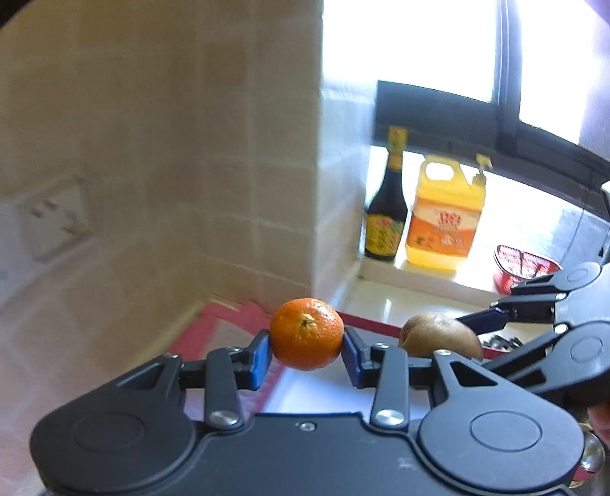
(1) Can you measure the mandarin @ <307, 334> to the spot at <309, 91>? Use a full sentence.
Solution: The distance from the mandarin @ <307, 334> to the spot at <309, 91> is 22.5 cm.
(2) Can you measure the spot at <249, 185> to the spot at <385, 215>? Use a full sentence.
Solution: The distance from the spot at <249, 185> to the spot at <385, 215> is 29.4 cm.
(3) Can you measure the spot at <421, 171> to the spot at <497, 116>? Use a full sentence.
Solution: The distance from the spot at <421, 171> to the spot at <497, 116> is 19.7 cm.
(4) Can you measure the spot at <122, 310> to the spot at <533, 178>? Use a full sentence.
Solution: The distance from the spot at <122, 310> to the spot at <533, 178> is 72.3 cm.
(5) As seen in the photo, which lies farther from the camera: the spot at <122, 310> or the mandarin @ <307, 334>? Use a full sentence.
Solution: Ranking the spot at <122, 310> and the mandarin @ <307, 334> by depth, the farther comes out as the spot at <122, 310>.
(6) Which object has the greater depth, the spot at <309, 91> or the spot at <533, 178>? Use a full sentence.
Solution: Looking at the spot at <309, 91> and the spot at <533, 178>, the one further back is the spot at <533, 178>.
(7) depth of the spot at <421, 171>
Use a full sentence.
Solution: The camera is separated from the spot at <421, 171> by 46.6 cm.
(8) Could you estimate how far the spot at <497, 116> is from the camera? Tell me briefly.
Solution: The spot at <497, 116> is at a depth of 37.9 cm.
